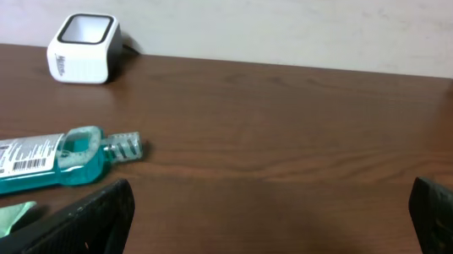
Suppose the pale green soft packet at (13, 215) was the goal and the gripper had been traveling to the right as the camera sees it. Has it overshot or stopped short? overshot
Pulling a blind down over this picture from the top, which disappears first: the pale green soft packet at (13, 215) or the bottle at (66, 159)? the bottle
